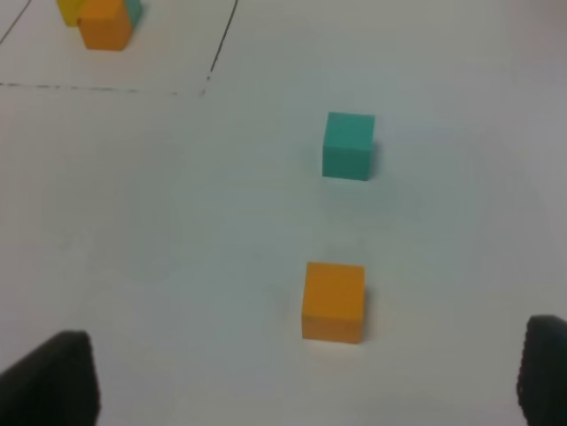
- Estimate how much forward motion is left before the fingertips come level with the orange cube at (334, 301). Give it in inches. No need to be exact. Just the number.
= 8
